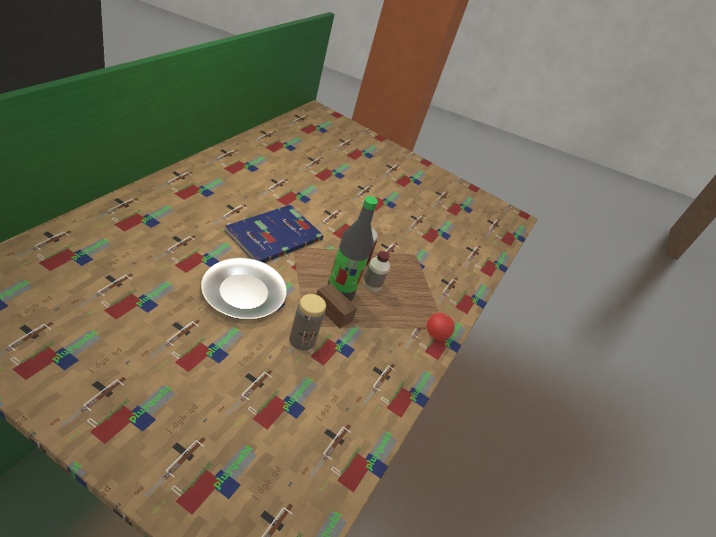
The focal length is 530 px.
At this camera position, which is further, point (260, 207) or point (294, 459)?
point (260, 207)

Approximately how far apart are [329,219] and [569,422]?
5.216ft

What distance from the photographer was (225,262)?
1329mm

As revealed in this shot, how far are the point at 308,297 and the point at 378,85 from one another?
6.276ft

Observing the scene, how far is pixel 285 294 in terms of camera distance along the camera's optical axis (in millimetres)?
1300

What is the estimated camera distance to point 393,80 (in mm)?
2707

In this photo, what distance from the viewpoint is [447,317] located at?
1322mm

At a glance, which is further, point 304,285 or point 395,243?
point 395,243

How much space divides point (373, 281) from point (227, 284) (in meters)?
0.37

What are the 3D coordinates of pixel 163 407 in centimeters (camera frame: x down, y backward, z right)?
(26.9, -102.7, -37.7)

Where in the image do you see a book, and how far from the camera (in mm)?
(273, 234), 1456 mm

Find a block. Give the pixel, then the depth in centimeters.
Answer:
[336, 305], 127.4 centimeters

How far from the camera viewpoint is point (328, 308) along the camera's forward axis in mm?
1291

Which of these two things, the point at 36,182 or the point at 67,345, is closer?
the point at 67,345

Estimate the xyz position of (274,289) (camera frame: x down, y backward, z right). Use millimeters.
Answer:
(52, -1316, -208)

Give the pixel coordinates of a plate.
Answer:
(243, 288)

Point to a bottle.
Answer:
(353, 251)

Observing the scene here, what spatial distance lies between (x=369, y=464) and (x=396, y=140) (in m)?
2.12

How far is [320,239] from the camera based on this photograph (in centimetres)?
151.1

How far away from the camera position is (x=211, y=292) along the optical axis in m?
1.25

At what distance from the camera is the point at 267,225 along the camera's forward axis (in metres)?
1.47
